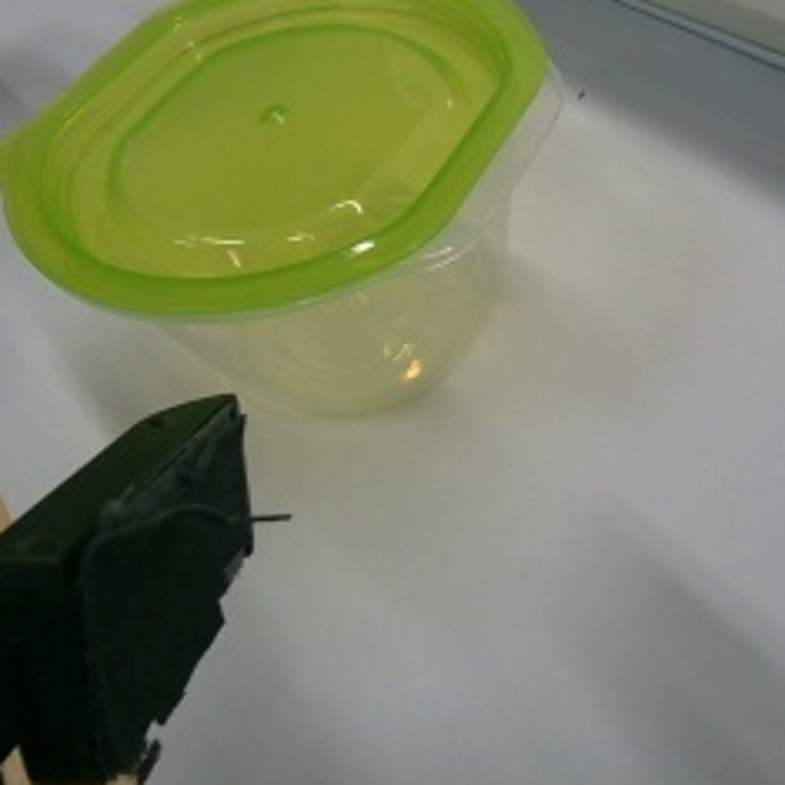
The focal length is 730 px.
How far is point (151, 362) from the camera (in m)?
0.20
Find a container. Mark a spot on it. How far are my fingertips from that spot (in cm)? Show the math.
Where the fingertips would meet: pixel (553, 429), depth ≈ 11.2 cm
Container: pixel (258, 182), depth ≈ 14.0 cm
Ahead = object depth − fingertip depth = 14.0 − 11.2 = 2.8 cm
Right of the fingertips ≈ -5.5 cm
Down from the fingertips ≈ -4.6 cm
Total distance = √(ahead² + right² + down²) = √(2.8² + (-5.5)² + (-4.6)²) = 7.7 cm
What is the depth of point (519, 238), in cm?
20.0
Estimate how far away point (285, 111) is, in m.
0.15
